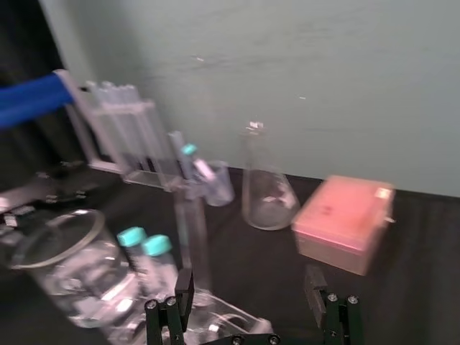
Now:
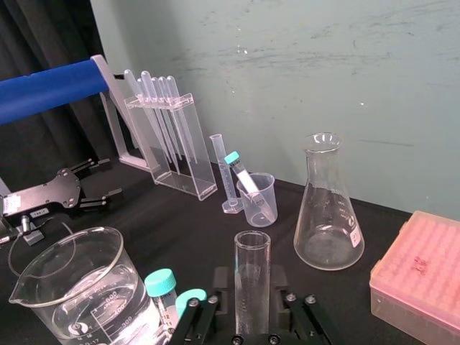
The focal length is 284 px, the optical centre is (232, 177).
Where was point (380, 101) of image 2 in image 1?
[315, 95]
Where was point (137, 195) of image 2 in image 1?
[110, 194]
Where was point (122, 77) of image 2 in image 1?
[87, 90]
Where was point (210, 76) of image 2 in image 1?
[170, 83]
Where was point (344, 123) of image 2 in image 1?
[290, 116]
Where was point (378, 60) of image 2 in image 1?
[309, 60]
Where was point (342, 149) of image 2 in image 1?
[291, 138]
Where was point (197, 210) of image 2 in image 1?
[165, 200]
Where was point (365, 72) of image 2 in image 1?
[300, 71]
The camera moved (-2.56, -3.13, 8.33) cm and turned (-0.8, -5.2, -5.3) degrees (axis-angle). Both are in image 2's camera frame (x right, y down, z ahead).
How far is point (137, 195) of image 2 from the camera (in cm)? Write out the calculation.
Match in image 1: (110, 194)
Lens distortion: small
Corrected for the turn = (110, 194) rotated by (0.8, 5.2, 5.3) degrees = (139, 180)
Parallax in y = 180 - 195 = -15 px
Pixels from centre = 180 - 177 = 3 px
Depth = (focal length * move down - pixels from centre * move ahead) / parallax = (284 * (-3.13) - 3 * 8.33) / (-15) = (-888.92 - 24.99) / (-15) = -913.91 / (-15) = 60.9 cm
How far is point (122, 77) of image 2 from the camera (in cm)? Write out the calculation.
Match in image 1: (87, 90)
Lens distortion: small
Corrected for the turn = (87, 90) rotated by (0.8, 5.2, 5.3) degrees = (126, 78)
Parallax in x = 126 - 122 = 4 px, too small to triangulate
Depth ~ 123.2 cm
